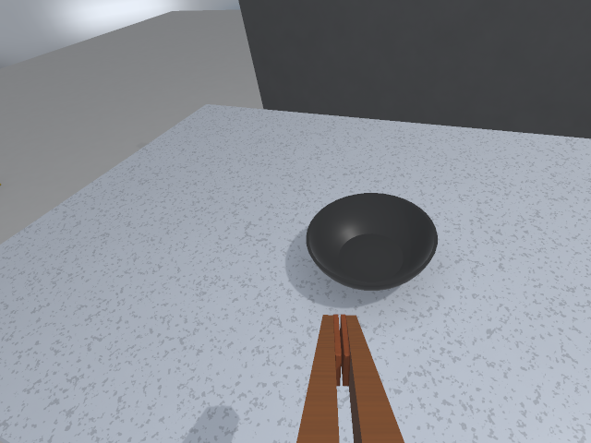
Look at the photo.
Of the point at column 574, row 383 and the bowl at column 371, row 241, the camera is farther from the bowl at column 371, row 241.
Of the point at column 446, row 313 and the point at column 269, row 156, the camera is farther from the point at column 269, row 156.
Of the point at column 209, row 145 and the point at column 523, row 136, the camera is farther from the point at column 209, row 145.
Of the point at column 286, row 0 and the point at column 302, row 153, the camera is farther from the point at column 286, row 0.
Taking depth into account, the bowl at column 371, row 241 and the point at column 523, row 136 are thirty-one centimetres apart.
The distance separating the point at column 574, row 383 and the point at column 446, row 313 is roughly ten centimetres.
